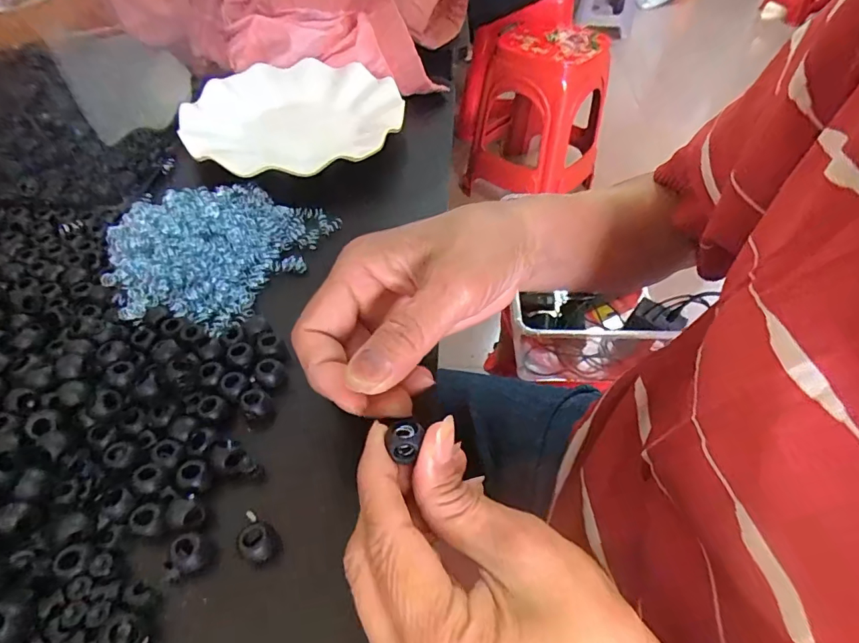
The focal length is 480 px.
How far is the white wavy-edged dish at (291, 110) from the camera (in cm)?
42.2
